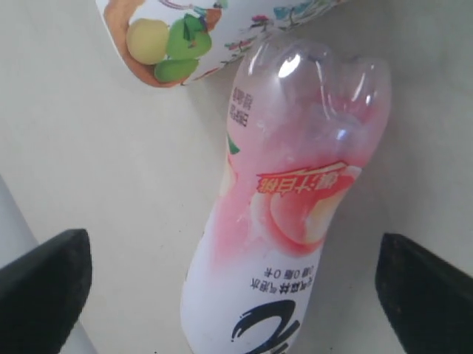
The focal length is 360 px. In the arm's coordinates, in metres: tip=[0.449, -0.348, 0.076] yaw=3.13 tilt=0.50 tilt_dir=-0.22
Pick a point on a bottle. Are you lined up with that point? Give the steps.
Bottle: pixel (309, 110)
Where the gripper would land: (280, 217)
Error right in the picture ≈ 0.009 m
Error up in the picture ≈ 0.045 m
Picture right, in the arm's axes = (cos(yaw), sin(yaw)) = (cos(3.13), sin(3.13)) = (-1.000, 0.012)
Picture up, in the arm's axes = (-sin(yaw), cos(yaw)) = (-0.012, -1.000)
Move = error right × picture right + error up × picture up = 0.009 × (-1.000, 0.012) + 0.045 × (-0.012, -1.000) = (-0.010, -0.045) m
New position = tip + move = (0.449, -0.348) + (-0.010, -0.045) = (0.439, -0.393) m
Distance to move = √((-0.010)² + (-0.045)²) = 0.046 m
Lined up (within 0.02 m)? 0.046 ≥ 0.02, so no
